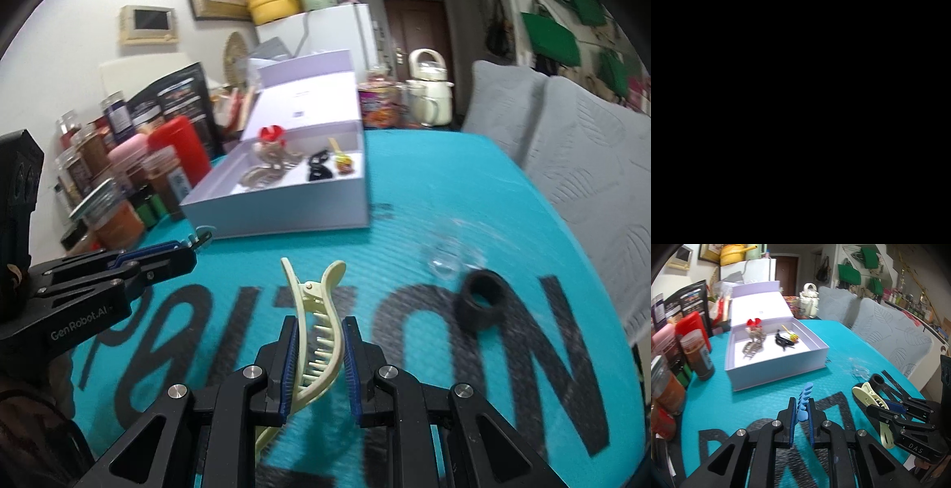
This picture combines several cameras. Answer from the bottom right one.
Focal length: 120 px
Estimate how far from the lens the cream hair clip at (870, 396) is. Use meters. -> 0.137 meters
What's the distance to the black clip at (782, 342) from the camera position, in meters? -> 0.323 meters
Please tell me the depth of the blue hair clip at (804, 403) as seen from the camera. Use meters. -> 0.112 meters
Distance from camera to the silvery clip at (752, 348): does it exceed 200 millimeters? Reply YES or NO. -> YES
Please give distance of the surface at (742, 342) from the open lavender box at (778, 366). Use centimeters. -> 21.4 centimeters
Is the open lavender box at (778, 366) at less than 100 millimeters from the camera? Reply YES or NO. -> NO
